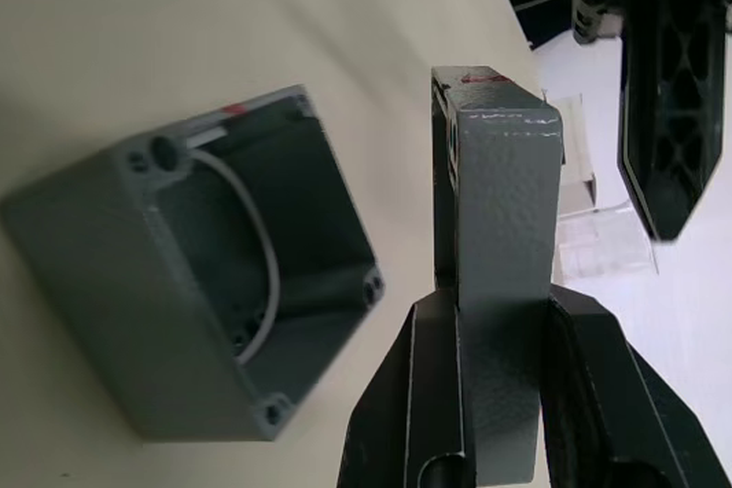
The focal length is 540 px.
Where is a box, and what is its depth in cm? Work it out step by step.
Position in the image: (201, 296)
Endpoints: (143, 134), (277, 435)
Apparent size = sqrt((277 - 143)^2 + (435 - 134)^2) = 329 px
Physical size ≈ 6.9 cm
Depth = focal length * physical size / apparent size = 540 * 6.9 / 329 = 11.3 cm
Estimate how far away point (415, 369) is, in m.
0.07
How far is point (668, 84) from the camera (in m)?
0.15
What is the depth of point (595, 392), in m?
0.07
